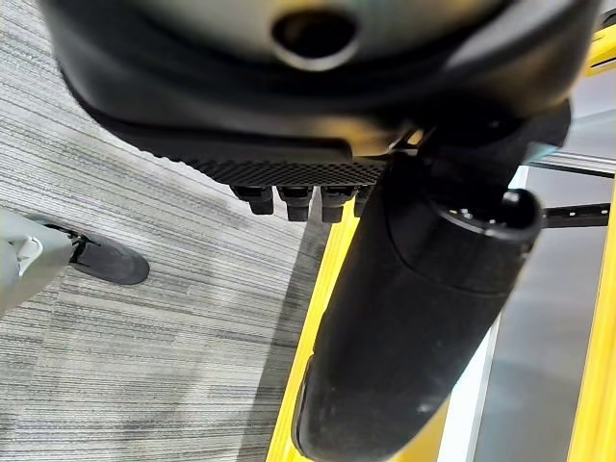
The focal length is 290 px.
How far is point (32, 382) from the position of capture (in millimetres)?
427

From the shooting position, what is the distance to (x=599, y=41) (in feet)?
0.921

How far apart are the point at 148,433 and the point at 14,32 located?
0.668 metres

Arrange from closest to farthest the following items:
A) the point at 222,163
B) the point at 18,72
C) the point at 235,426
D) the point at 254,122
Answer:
the point at 254,122 < the point at 222,163 < the point at 18,72 < the point at 235,426

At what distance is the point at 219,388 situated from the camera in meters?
0.575

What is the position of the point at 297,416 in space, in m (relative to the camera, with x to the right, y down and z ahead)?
(-0.007, 0.053, 0.089)

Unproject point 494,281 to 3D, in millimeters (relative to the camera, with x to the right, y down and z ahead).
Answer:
(35, 8, 58)

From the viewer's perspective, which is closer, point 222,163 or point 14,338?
point 222,163

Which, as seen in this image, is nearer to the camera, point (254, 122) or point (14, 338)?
point (254, 122)

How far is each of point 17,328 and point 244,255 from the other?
0.350 metres

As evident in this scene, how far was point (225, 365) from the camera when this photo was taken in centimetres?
57.8

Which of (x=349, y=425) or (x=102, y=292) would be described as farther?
(x=102, y=292)

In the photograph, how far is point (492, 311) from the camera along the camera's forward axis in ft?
0.206

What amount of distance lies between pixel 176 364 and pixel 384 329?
58.1 centimetres

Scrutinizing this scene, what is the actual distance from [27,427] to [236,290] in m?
0.367

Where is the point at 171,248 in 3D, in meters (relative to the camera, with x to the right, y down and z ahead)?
(-0.268, 0.012, 0.517)

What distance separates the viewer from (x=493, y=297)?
61mm

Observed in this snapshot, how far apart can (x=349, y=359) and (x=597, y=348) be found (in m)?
0.279

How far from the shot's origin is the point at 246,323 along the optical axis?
0.598 metres

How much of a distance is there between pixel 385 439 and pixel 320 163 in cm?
7.7

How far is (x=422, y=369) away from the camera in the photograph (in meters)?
0.069

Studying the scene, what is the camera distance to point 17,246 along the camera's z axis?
0.827ft

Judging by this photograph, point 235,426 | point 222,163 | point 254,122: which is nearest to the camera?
point 254,122
